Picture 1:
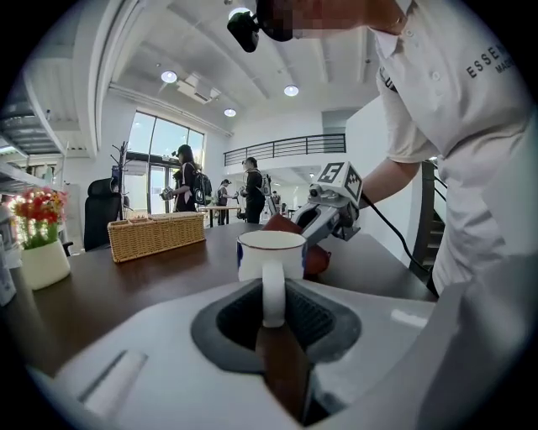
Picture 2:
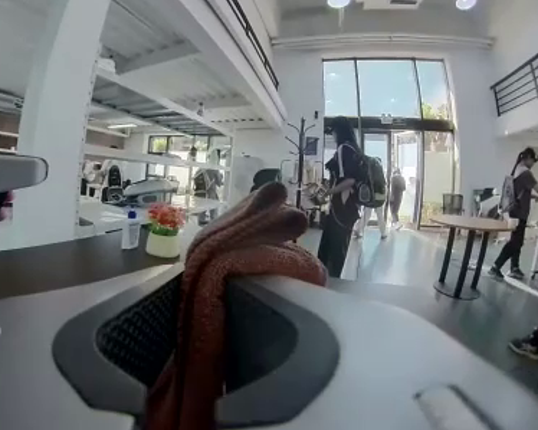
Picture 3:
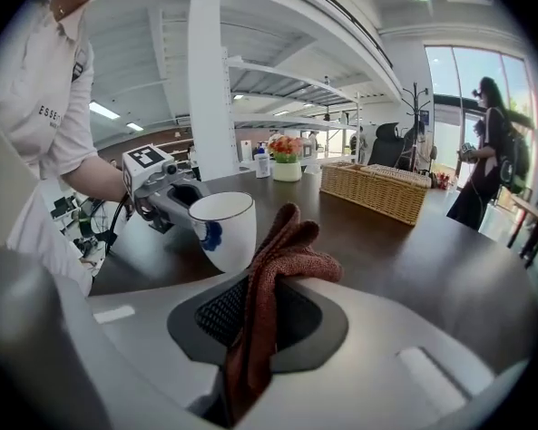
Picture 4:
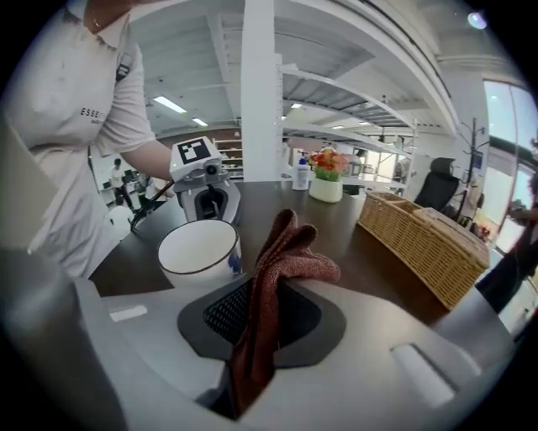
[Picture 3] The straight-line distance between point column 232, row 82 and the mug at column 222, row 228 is 1.51 meters.
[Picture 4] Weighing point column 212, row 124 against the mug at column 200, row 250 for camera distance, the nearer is the mug at column 200, row 250.
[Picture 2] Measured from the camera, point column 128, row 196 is 1.45 meters away.
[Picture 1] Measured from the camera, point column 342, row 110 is 3.45 meters away.
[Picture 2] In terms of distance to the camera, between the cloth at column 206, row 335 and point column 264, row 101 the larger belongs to point column 264, row 101.
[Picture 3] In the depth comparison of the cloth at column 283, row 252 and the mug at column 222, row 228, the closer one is the cloth.
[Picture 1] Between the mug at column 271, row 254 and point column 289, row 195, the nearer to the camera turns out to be the mug at column 271, row 254.
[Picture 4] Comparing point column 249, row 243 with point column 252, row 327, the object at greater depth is point column 249, row 243.
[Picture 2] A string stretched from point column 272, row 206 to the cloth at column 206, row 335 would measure 0.07 meters.
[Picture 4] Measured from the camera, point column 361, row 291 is 0.14 meters away.
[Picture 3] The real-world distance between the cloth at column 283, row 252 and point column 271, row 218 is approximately 0.22 meters.
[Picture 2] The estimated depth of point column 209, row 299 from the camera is 0.10 meters.
